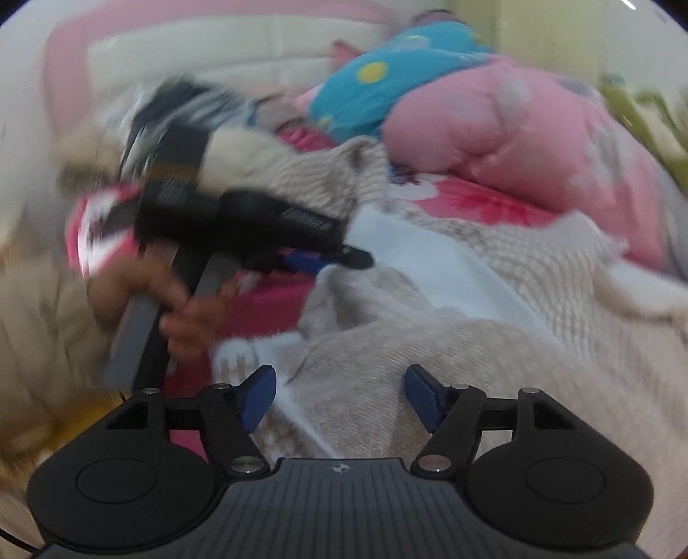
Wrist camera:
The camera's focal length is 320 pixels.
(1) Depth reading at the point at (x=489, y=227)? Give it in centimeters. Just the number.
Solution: 32
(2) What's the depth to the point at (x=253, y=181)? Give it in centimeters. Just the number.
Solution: 37
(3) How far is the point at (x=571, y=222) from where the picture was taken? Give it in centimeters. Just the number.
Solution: 33
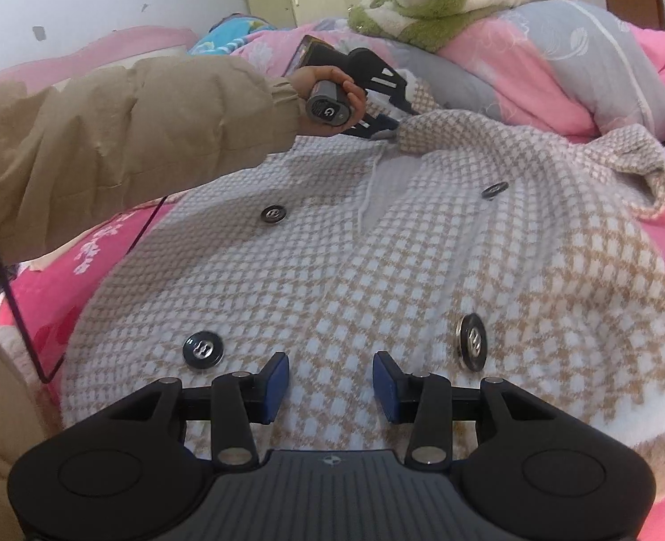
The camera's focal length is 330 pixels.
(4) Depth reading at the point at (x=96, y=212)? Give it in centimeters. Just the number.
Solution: 20
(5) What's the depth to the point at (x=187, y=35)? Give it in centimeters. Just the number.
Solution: 131
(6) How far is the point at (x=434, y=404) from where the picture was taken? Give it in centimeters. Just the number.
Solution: 8
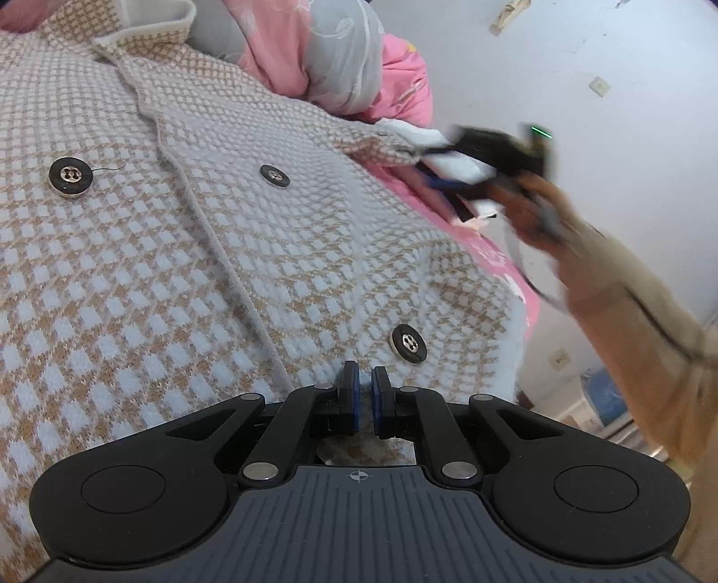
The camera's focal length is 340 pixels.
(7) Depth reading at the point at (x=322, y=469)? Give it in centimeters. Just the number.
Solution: 6
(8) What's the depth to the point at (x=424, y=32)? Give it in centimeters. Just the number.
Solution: 135
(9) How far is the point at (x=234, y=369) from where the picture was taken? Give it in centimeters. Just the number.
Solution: 12
